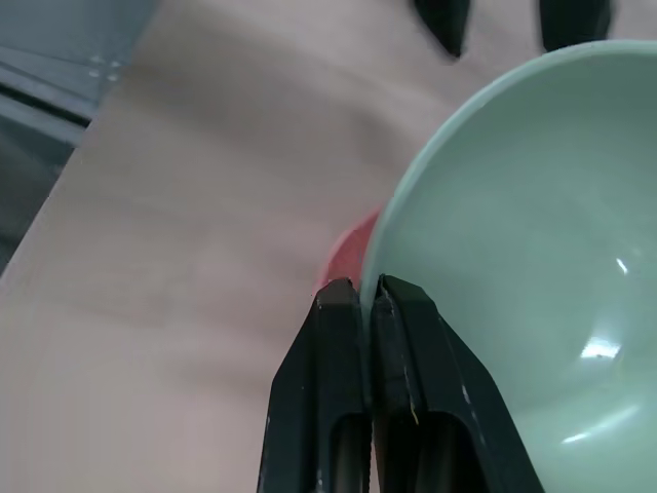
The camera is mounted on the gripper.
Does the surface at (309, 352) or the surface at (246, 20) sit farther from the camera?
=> The surface at (246, 20) lies farther out.
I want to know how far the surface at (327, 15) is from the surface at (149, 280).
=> Just about 23.0 cm.
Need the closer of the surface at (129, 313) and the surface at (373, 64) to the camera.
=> Going with the surface at (129, 313).
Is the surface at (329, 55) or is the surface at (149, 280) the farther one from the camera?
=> The farther one is the surface at (329, 55).
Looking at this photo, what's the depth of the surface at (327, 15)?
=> About 29.8 cm from the camera.
